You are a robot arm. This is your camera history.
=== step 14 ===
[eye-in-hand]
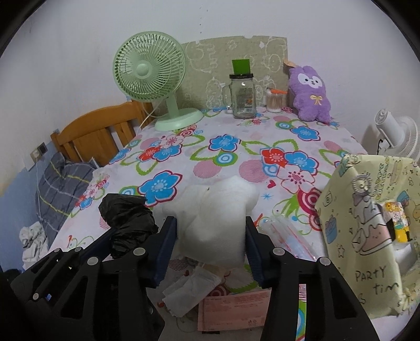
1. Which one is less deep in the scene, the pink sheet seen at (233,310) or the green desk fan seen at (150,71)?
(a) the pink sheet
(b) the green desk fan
a
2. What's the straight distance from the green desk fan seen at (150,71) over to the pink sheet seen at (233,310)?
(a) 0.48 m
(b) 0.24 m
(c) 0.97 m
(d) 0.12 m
a
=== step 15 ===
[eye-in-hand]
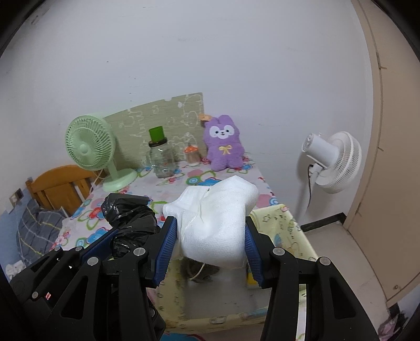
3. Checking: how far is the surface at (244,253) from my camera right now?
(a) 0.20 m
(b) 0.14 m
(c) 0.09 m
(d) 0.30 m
c
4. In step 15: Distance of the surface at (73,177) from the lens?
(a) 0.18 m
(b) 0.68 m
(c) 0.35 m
b
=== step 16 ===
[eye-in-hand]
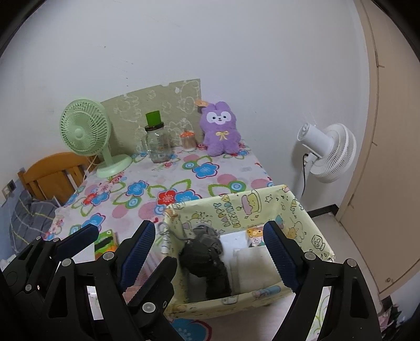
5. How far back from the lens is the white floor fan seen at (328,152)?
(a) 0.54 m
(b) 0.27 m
a
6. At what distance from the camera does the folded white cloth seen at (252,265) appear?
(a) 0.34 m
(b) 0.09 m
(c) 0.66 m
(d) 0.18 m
d
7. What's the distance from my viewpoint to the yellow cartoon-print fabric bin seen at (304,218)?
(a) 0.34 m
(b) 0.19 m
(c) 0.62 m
b
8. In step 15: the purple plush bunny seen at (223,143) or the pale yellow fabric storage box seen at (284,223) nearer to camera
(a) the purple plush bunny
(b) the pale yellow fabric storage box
b
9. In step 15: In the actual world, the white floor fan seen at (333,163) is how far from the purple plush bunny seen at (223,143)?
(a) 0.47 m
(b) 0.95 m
a
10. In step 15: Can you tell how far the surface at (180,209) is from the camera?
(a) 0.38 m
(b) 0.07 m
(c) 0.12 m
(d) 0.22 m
c
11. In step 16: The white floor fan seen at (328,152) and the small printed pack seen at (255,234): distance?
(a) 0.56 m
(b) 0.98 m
a
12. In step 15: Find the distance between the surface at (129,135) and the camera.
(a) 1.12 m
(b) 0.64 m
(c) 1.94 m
b
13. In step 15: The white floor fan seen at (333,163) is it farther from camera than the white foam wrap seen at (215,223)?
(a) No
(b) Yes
b
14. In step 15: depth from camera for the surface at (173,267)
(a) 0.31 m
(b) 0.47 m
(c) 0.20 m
c
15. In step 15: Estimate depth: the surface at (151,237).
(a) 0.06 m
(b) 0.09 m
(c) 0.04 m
b
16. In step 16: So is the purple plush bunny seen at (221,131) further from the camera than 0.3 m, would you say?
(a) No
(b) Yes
b
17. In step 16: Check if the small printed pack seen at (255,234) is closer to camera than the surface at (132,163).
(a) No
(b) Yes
b
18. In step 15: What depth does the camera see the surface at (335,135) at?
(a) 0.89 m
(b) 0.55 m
b
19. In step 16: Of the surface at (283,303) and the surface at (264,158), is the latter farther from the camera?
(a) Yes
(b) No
a
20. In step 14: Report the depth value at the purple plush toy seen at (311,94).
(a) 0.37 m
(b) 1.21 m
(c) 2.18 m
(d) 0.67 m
a
